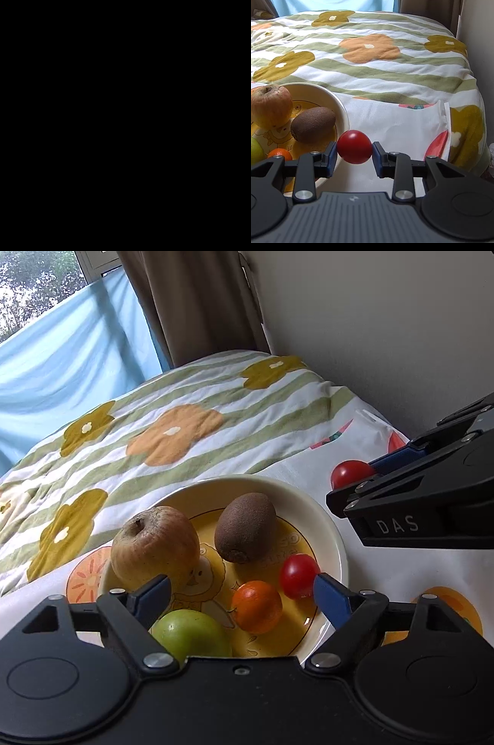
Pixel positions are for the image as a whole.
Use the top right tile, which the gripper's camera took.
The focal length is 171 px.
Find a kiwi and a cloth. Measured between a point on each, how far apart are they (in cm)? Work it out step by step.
Kiwi: pixel (313, 124), depth ≈ 21.3 cm
Cloth: pixel (396, 120), depth ≈ 25.6 cm
Gap in the image plane ≈ 11.7 cm
Depth gap = 25.6 - 21.3 = 4.3 cm
Distance = √(gap in the image plane² + depth gap²) = √(11.7² + 4.3²) = 12.5 cm
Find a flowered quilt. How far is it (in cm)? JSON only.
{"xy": [362, 40], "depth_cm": 79.3}
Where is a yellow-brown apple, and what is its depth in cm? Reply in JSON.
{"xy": [269, 105], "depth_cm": 21.1}
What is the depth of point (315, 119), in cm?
21.7
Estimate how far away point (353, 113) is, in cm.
27.3
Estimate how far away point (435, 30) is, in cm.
86.9
